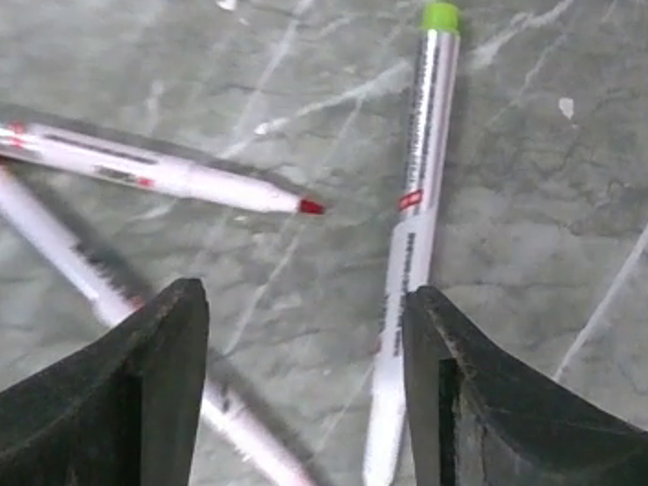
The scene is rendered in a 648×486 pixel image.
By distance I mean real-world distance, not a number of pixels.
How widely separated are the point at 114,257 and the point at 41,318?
1.04 inches

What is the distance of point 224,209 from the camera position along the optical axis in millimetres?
213

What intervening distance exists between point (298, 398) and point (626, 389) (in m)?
0.08

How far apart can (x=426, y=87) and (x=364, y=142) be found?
0.071ft

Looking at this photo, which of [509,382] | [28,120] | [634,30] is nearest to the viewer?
[509,382]

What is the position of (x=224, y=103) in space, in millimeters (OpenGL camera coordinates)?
(-26, 37, -212)

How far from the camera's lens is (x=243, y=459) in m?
0.21

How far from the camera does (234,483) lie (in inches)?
8.38

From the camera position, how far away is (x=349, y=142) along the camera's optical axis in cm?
20.8

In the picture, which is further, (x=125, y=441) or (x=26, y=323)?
(x=26, y=323)

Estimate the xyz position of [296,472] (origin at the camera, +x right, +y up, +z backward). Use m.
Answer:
(-0.007, -0.059, -0.210)

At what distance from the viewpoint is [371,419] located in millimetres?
205

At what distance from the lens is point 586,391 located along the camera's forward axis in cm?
20.1

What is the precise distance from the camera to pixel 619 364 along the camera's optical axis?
0.657ft

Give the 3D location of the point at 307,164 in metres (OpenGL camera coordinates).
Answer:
(-0.004, 0.021, -0.209)

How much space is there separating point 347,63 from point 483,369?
126mm

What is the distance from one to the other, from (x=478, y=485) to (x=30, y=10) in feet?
0.62

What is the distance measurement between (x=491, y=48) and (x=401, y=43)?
0.92 inches

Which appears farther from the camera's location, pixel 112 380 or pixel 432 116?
pixel 432 116

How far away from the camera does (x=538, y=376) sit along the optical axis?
97 millimetres

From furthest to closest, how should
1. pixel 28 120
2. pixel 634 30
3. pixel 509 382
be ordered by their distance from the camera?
pixel 28 120, pixel 634 30, pixel 509 382

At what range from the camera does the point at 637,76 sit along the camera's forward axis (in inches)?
7.82

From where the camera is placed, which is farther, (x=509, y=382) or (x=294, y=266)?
(x=294, y=266)
